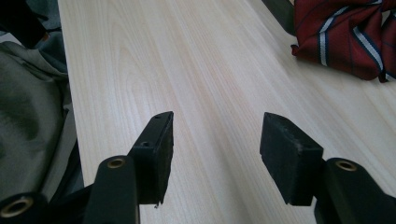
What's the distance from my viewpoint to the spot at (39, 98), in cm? 27.5 cm
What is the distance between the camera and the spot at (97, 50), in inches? 9.1 in
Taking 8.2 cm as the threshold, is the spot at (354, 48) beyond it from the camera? Yes
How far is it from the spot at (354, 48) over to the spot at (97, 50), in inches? 9.8 in
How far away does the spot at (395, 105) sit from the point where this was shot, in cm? 15.9 cm
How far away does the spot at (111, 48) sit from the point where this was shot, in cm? 22.9 cm
